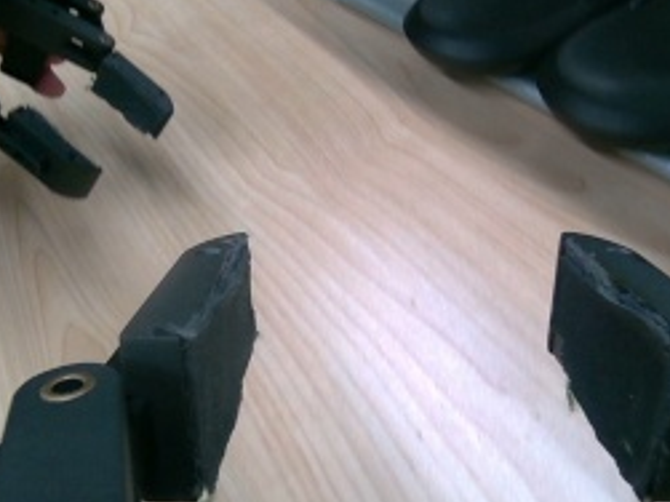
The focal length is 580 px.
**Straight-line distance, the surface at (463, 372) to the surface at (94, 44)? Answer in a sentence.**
The actual distance between the surface at (463, 372) and the surface at (94, 44) is close to 9.2 inches.

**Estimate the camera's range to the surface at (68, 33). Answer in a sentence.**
In this image, the depth of the surface at (68, 33) is roughly 11.1 inches.

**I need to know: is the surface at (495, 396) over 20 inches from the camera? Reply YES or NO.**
NO.

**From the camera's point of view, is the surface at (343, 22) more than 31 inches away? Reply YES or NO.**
NO.

